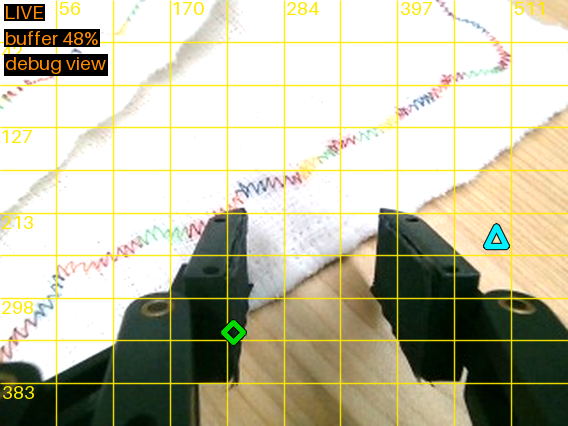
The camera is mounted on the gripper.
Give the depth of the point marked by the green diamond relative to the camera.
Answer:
7.1 cm.
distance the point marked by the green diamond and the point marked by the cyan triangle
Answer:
9.5 cm.
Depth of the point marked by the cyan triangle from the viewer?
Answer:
12.4 cm.
